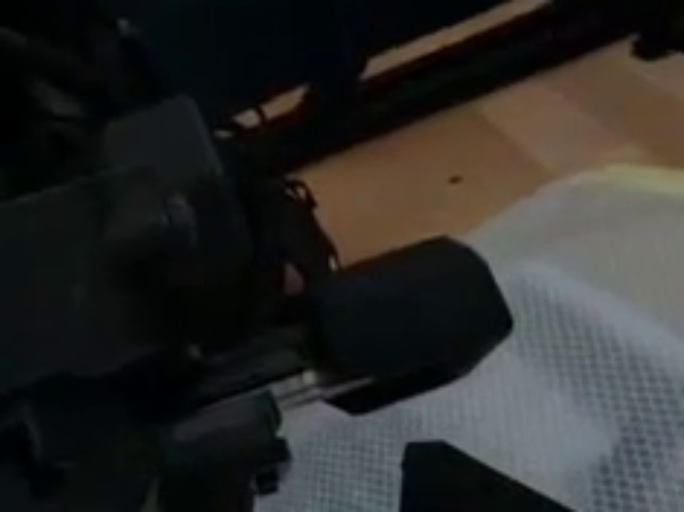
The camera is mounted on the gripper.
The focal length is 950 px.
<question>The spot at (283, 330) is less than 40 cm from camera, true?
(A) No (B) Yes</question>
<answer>(B) Yes</answer>
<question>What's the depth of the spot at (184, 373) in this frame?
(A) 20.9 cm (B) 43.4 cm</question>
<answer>(A) 20.9 cm</answer>
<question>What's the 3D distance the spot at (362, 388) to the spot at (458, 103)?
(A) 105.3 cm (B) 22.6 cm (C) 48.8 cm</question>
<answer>(C) 48.8 cm</answer>
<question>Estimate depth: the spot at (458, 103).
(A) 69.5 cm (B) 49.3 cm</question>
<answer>(A) 69.5 cm</answer>
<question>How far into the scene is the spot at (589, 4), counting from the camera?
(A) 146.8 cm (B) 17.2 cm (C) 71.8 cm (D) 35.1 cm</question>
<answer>(C) 71.8 cm</answer>
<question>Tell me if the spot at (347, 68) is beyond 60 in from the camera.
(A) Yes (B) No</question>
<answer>(B) No</answer>
